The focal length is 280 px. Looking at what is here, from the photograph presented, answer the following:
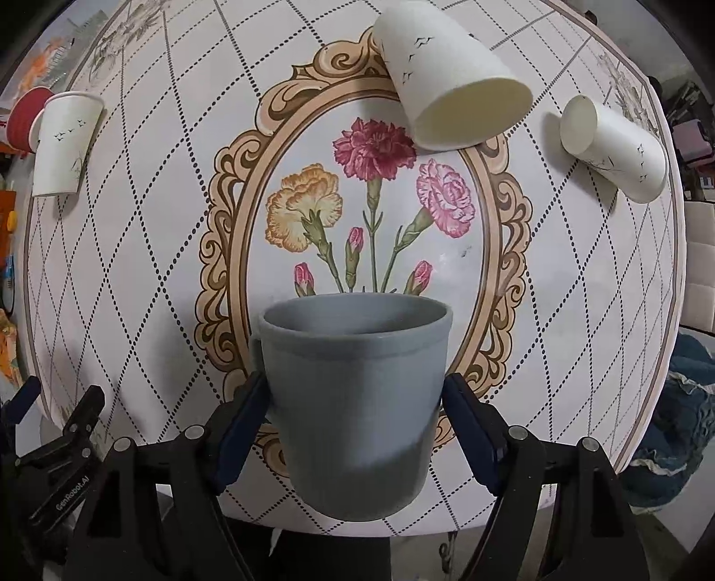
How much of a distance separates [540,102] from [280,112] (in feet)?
0.655

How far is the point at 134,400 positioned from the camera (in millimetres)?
166

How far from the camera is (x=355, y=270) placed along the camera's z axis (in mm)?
156

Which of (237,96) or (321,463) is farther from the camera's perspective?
(237,96)

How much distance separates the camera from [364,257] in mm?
155

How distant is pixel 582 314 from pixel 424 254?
0.488 ft

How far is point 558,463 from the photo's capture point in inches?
2.14

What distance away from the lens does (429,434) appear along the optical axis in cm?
10.0

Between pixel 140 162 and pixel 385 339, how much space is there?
213 mm

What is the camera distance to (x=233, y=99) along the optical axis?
5.29 inches

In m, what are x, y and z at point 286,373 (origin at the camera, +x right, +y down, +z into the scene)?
(-0.023, 0.024, 0.088)

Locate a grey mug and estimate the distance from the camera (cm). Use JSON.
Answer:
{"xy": [355, 402], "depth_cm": 8.2}

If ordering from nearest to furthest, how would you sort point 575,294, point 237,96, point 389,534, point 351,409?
point 351,409, point 237,96, point 575,294, point 389,534

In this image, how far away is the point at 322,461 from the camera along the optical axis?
90mm

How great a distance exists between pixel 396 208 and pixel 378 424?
116 millimetres

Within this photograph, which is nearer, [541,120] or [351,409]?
[351,409]

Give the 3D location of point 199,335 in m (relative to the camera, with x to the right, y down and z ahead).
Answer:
(-0.103, 0.021, 0.160)

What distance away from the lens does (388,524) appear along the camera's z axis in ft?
0.627
